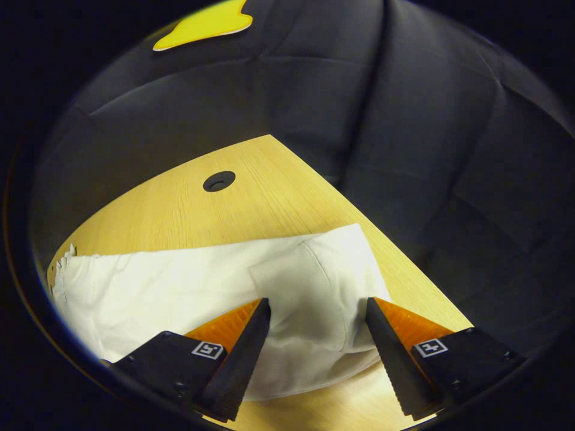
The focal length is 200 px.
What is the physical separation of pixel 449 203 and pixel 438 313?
1.154 feet

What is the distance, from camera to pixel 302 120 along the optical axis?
1.249 ft

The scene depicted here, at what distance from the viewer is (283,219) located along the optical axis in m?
0.221

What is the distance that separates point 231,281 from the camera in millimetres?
172

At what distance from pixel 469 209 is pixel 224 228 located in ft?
1.609

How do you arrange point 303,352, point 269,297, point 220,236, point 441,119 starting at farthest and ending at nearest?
point 441,119, point 220,236, point 269,297, point 303,352

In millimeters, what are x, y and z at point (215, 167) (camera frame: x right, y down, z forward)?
(-132, -96, 321)

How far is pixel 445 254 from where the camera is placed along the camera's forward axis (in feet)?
1.270

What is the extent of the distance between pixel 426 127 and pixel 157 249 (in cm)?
51.7

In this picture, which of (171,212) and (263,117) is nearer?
(171,212)

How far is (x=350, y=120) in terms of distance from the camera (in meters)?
0.370

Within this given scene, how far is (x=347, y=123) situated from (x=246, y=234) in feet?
1.181

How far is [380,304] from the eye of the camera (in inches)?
4.52

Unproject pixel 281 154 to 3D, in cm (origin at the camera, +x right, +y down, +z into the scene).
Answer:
(-1.4, -12.3, 33.0)

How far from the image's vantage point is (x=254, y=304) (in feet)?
0.443

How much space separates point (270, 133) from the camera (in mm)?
402

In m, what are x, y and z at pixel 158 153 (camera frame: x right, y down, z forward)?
(-0.268, -0.142, 0.307)

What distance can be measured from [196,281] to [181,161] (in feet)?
1.013

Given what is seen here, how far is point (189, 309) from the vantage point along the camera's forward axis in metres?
0.151

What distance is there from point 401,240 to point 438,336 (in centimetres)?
51.4

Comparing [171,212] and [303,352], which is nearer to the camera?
[303,352]

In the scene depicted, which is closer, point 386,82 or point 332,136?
point 386,82

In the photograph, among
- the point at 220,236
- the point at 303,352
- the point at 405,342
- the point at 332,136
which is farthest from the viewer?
the point at 332,136
